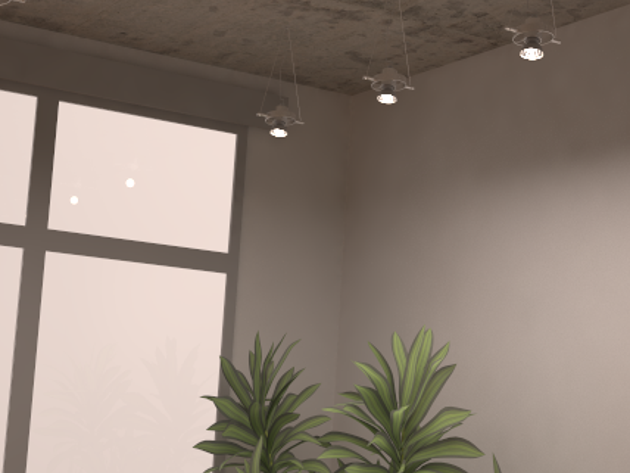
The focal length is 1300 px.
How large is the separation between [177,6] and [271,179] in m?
1.27

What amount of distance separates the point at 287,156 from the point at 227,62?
22.8 inches

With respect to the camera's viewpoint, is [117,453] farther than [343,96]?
No

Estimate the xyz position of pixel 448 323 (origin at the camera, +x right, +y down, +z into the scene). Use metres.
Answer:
(0.59, 0.39, 5.81)

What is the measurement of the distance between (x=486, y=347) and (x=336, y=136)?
5.33ft

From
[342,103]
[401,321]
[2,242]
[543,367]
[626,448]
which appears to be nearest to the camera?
[626,448]

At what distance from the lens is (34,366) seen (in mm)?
5737

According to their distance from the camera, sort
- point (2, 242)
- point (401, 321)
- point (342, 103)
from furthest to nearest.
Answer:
1. point (342, 103)
2. point (401, 321)
3. point (2, 242)

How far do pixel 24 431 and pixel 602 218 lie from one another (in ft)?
8.67

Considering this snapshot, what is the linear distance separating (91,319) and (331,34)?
5.50 ft

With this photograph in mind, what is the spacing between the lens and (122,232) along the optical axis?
6020 millimetres

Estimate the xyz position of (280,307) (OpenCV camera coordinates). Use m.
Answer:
(-0.17, 0.35, 6.43)

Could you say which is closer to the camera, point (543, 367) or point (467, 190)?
point (543, 367)

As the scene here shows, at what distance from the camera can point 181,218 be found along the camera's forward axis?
6.18 m

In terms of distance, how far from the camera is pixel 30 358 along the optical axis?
5.73 meters

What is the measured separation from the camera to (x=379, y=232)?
20.9ft

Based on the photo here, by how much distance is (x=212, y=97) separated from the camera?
20.6ft

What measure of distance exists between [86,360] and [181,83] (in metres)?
1.39

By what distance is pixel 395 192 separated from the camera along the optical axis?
6.30 meters

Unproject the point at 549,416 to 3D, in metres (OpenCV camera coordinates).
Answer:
(0.93, 0.71, 5.16)

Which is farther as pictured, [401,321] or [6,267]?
[401,321]

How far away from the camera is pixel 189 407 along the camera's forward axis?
6.11m

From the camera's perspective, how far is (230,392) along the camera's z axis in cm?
624
